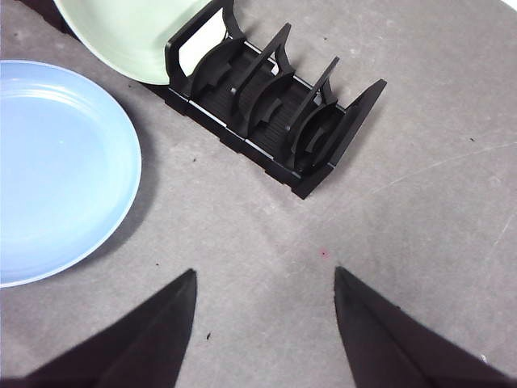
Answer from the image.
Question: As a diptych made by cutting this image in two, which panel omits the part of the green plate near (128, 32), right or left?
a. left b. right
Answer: b.

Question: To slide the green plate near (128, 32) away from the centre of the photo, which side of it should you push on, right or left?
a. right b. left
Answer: a.

